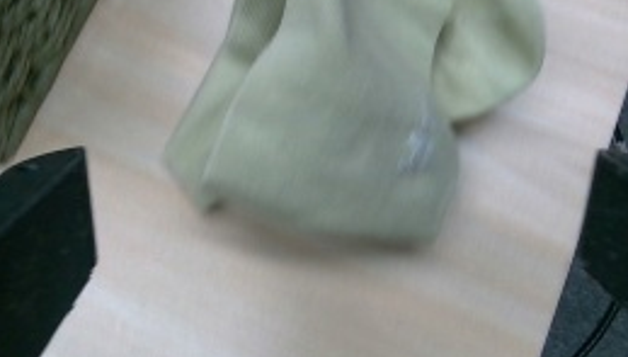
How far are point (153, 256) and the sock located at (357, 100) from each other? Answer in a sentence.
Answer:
From point (153, 256) to the sock located at (357, 100) it is 9.2 cm.
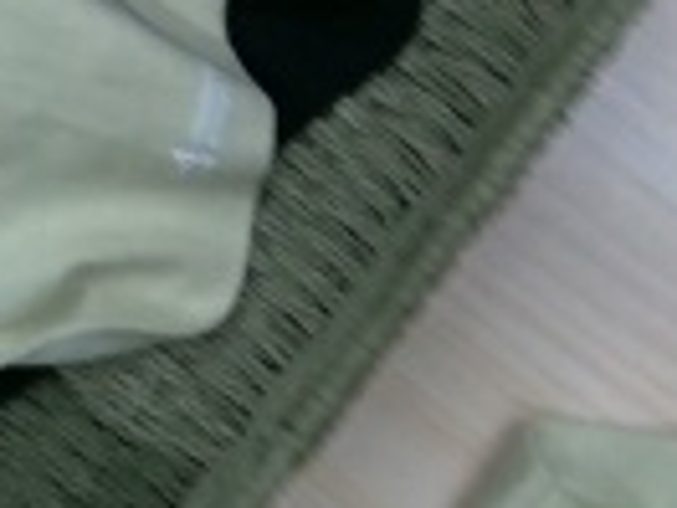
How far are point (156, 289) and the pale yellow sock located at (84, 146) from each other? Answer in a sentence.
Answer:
From point (156, 289) to the pale yellow sock located at (84, 146) it is 4.4 cm.
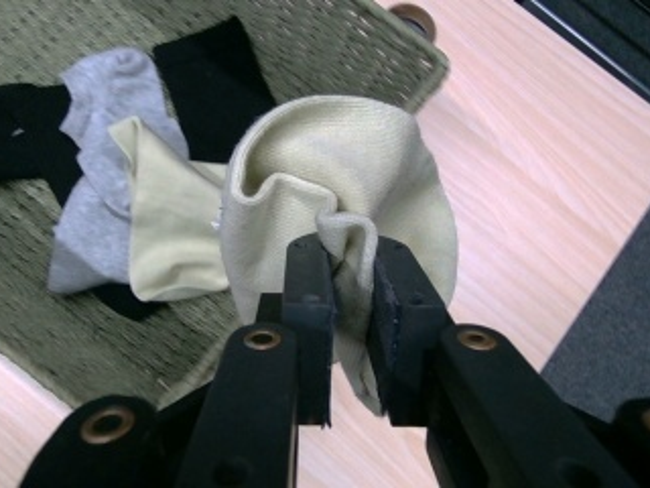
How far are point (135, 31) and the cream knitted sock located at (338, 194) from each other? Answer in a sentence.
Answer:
From point (135, 31) to the cream knitted sock located at (338, 194) it is 31.9 cm.
